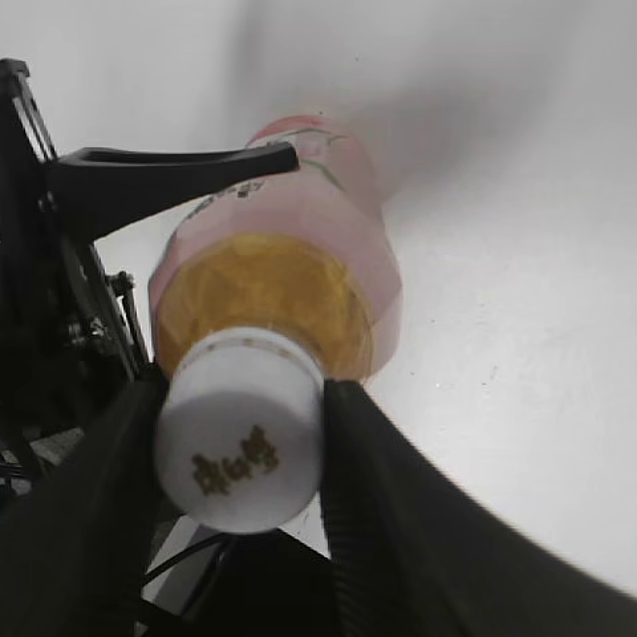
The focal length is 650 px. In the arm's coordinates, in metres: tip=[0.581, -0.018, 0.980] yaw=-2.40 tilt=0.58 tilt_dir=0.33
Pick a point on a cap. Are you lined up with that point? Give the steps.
Cap: pixel (240, 429)
Where the gripper would land: (242, 430)
Offset right in the picture ≈ 0.006 m
Offset up in the picture ≈ 0.005 m
Picture right, in the arm's axes = (cos(yaw), sin(yaw)) = (cos(-2.40), sin(-2.40)) = (-0.737, -0.675)
Picture up, in the arm's axes = (-sin(yaw), cos(yaw)) = (0.675, -0.737)
Move = offset right × picture right + offset up × picture up = 0.006 × (-0.737, -0.675) + 0.005 × (0.675, -0.737) = (-0.001, -0.008) m
New position = tip + move = (0.581, -0.018) + (-0.001, -0.008) = (0.580, -0.026) m
Distance to move = √((-0.001)² + (-0.008)²) = 0.008 m
Lined up (within 0.02 m)? 0.008 < 0.02, so yes
